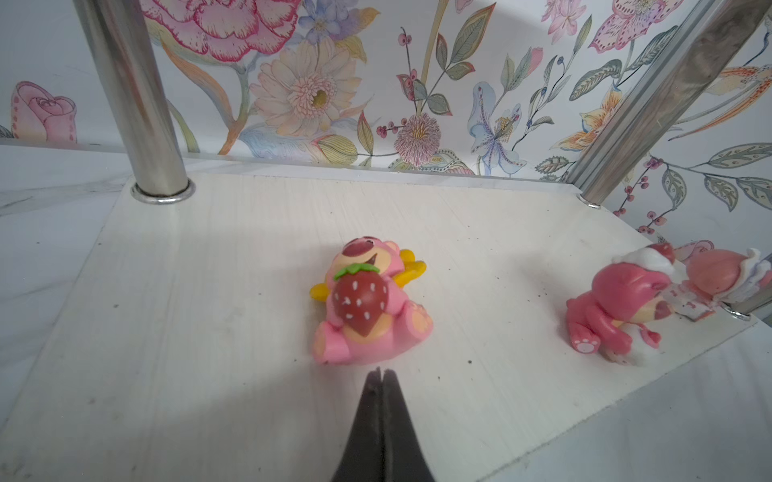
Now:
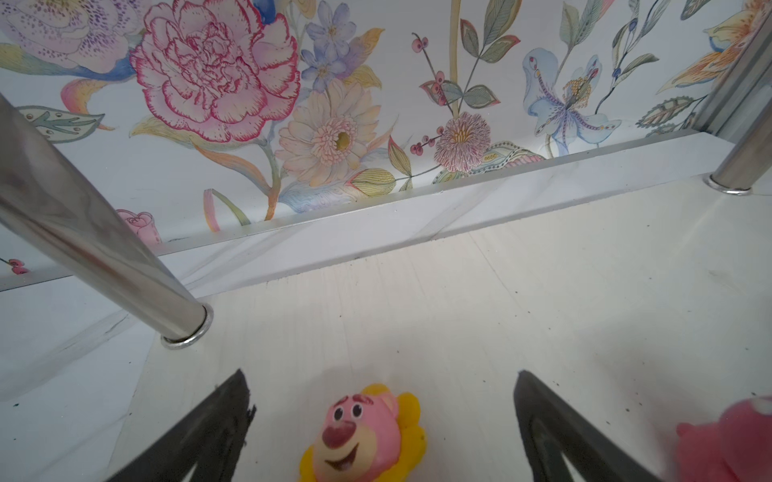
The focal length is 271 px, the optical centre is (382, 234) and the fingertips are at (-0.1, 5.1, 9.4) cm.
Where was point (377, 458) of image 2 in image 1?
[391, 267]
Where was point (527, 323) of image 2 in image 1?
[476, 243]
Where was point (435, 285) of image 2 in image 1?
[410, 210]
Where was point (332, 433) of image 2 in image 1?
[354, 247]
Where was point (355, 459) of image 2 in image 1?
[375, 263]
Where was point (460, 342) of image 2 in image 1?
[430, 244]
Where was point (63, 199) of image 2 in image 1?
out of view
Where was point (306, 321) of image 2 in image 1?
[298, 210]
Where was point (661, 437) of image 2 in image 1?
[557, 311]
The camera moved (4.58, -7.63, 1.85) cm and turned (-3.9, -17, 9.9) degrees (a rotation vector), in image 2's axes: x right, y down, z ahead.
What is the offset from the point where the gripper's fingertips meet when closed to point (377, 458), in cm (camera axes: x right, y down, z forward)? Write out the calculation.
Match in image 1: (391, 267)
Lens distortion: small
Corrected for the turn = (391, 267) rotated by (3.9, 17, -9.9) degrees = (478, 240)
Parallax in y = 240 - 458 = -218 px
Pixels from centre = 240 - 234 = 6 px
Depth = (focal length × move down - pixels from centre × move ahead) / parallax = (271 × (-7.63) - 6 × 1.85) / (-218) = (-2067.73 - 11.1) / (-218) = -2078.83 / (-218) = 9.5 cm
Right of the camera ≈ -0.2 cm
Down from the camera ≈ 7.4 cm
From the fingertips = (right, down, depth) - fingertips = (-0.2, 7.4, 9.5) - (-0.1, 5.1, 9.4) = (-0.1, 2.3, 0.1) cm
Between the fingers? no
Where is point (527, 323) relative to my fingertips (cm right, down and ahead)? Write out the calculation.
Match in image 1: (476, 243)
Lens distortion: small
Corrected for the turn = (476, 243) rotated by (3.9, 17, -9.9) degrees = (578, 198)
Parallax in y = 198 - 323 = -125 px
Pixels from centre = 198 - 234 = -36 px
Depth = (focal length × move down - pixels from centre × move ahead) / parallax = (271 × (-7.63) - (-36) × 1.85) / (-125) = (-2067.73 - (-66.6)) / (-125) = -2001.13 / (-125) = 16.0 cm
Right of the camera ≈ 8.6 cm
Down from the camera ≈ 4.9 cm
From the fingertips = (right, down, depth) - fingertips = (8.6, 4.9, 16.0) - (-0.1, 5.1, 9.4) = (8.7, -0.2, 6.6) cm
Between the fingers? no
